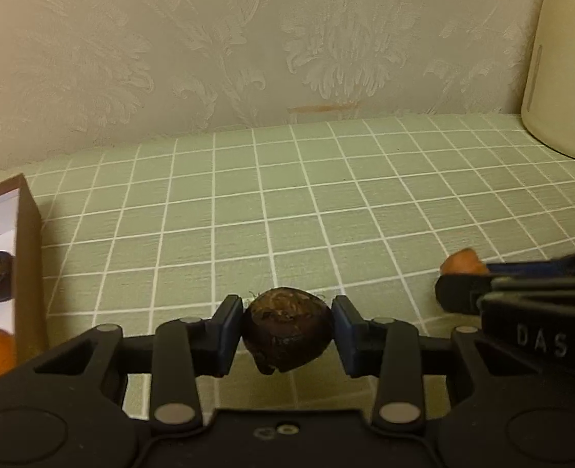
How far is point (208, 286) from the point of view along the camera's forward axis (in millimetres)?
224

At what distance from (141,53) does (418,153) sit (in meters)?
0.280

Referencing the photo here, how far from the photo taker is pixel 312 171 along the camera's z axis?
30.9 centimetres

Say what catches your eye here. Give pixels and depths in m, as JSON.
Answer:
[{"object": "dark brown round fruit", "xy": [288, 330], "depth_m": 0.132}]

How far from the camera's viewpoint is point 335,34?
13.36 inches

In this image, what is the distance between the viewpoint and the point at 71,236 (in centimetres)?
26.1

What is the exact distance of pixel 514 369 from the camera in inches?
2.99

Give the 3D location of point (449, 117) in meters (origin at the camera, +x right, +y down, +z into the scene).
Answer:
(0.179, -0.127, 0.380)

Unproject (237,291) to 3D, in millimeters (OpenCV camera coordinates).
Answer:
(-29, 34, 220)

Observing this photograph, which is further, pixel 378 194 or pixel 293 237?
pixel 378 194

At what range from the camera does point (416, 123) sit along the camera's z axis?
1.201ft

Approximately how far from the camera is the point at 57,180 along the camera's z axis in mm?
317

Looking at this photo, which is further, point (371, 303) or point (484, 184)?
point (484, 184)

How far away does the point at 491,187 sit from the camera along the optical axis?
11.23 inches

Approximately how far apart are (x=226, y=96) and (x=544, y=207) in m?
0.317

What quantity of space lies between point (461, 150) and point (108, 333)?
0.337 m

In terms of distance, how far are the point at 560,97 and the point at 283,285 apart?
335 mm

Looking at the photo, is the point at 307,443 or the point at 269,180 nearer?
the point at 307,443
